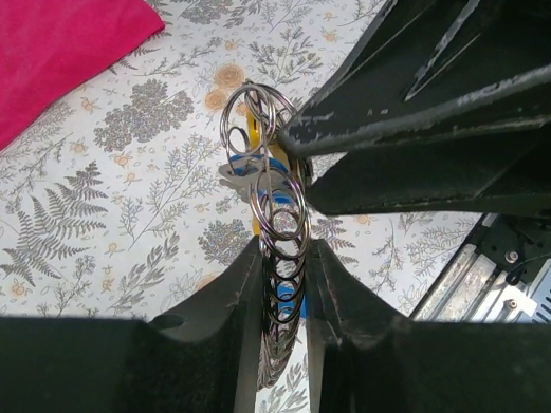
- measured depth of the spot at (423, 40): 119 mm
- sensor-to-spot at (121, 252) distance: 475 mm
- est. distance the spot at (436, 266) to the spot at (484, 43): 397 mm
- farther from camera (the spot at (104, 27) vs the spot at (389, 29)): the spot at (104, 27)
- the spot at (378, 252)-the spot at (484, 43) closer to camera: the spot at (484, 43)
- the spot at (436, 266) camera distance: 468 mm
